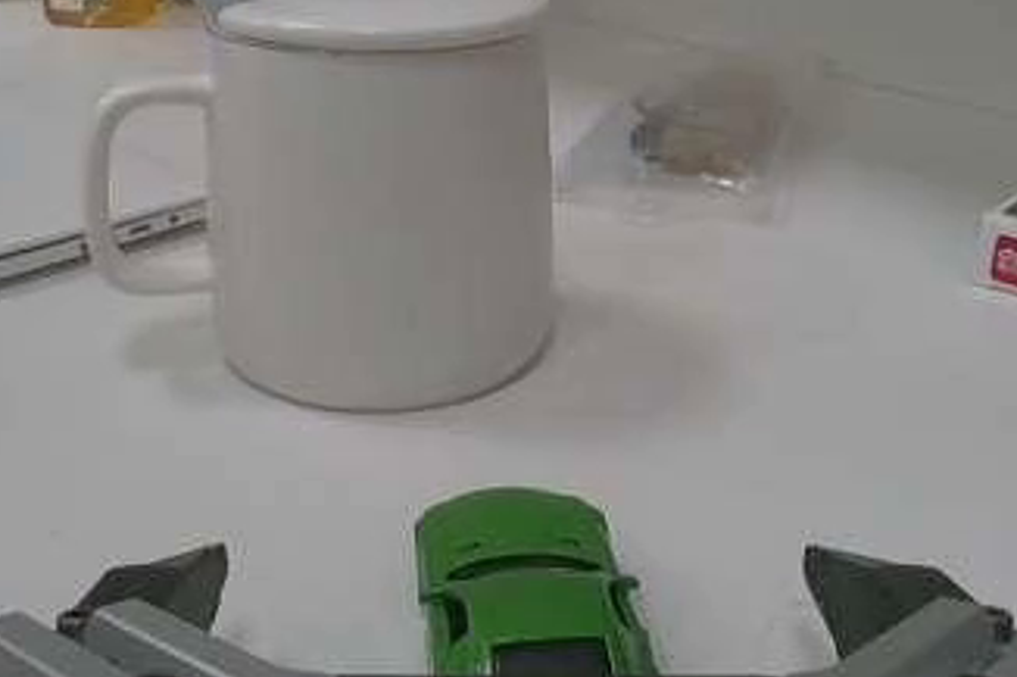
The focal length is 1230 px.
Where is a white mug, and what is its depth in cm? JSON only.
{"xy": [372, 101], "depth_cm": 27.3}
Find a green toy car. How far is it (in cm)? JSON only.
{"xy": [525, 591], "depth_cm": 20.1}
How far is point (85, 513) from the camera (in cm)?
26.5
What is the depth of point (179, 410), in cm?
30.6
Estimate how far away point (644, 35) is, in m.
0.68
